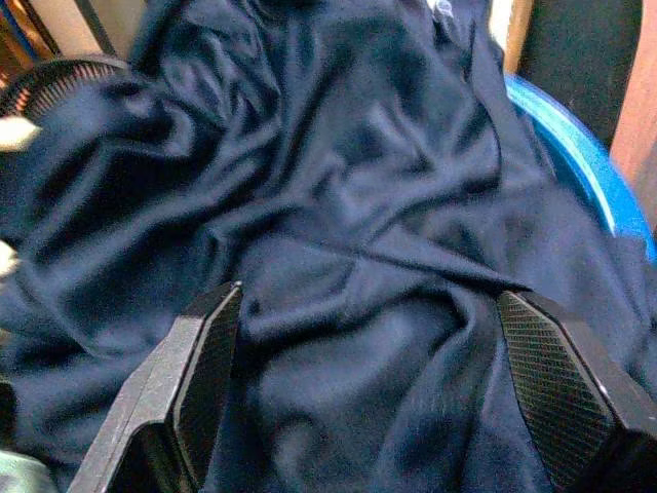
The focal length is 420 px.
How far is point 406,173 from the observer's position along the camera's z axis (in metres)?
0.158

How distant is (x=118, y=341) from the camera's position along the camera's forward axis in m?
0.132

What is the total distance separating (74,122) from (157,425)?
127mm

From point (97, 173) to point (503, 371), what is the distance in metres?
0.145

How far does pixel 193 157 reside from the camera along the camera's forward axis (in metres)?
0.179

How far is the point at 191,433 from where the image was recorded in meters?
0.071

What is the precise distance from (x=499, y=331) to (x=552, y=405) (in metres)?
0.030

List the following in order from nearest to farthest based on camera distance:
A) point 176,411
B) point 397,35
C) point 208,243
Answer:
point 176,411
point 208,243
point 397,35

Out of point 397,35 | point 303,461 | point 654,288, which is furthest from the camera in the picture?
point 397,35

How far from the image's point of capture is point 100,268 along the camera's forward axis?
0.136 m

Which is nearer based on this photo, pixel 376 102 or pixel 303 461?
pixel 303 461

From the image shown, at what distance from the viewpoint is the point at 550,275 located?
11.4 cm

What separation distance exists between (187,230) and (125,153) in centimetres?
3.6

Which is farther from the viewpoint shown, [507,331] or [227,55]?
[227,55]

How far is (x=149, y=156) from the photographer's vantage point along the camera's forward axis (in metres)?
0.161

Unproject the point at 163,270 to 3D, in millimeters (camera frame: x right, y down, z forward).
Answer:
(-60, 11, 150)

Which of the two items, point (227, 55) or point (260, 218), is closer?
point (260, 218)

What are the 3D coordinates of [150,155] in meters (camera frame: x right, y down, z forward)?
(-0.069, -0.033, 0.161)

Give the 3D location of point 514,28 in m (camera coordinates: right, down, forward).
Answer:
(0.109, -0.123, 0.241)

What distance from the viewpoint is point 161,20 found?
228mm

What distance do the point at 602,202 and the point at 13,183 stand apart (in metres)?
0.214

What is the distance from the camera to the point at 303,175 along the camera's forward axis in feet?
0.591

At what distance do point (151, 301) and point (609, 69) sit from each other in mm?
374
